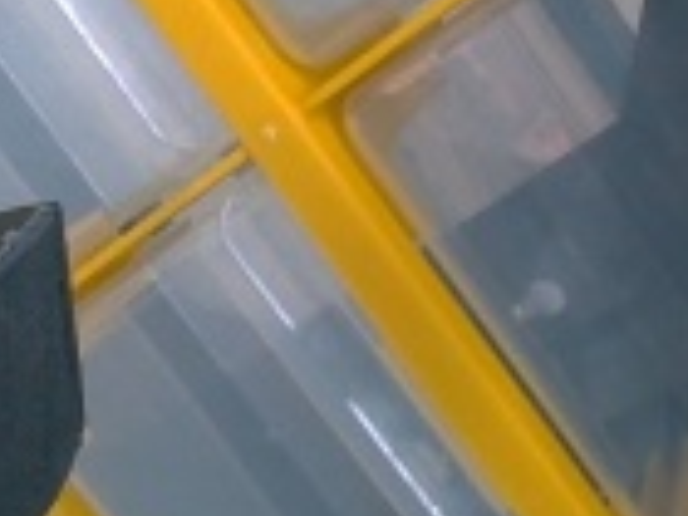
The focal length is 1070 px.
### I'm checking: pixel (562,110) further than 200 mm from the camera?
No

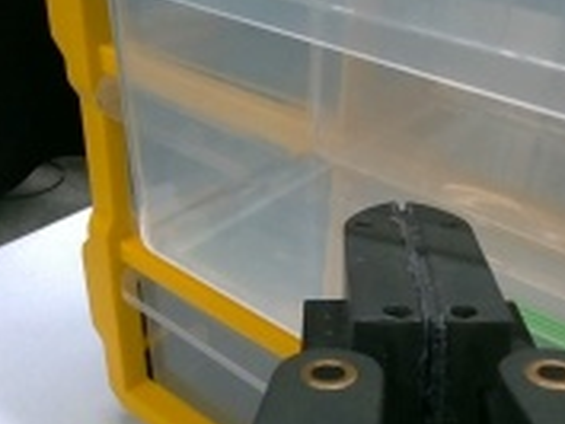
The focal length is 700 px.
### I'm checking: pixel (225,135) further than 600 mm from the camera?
No

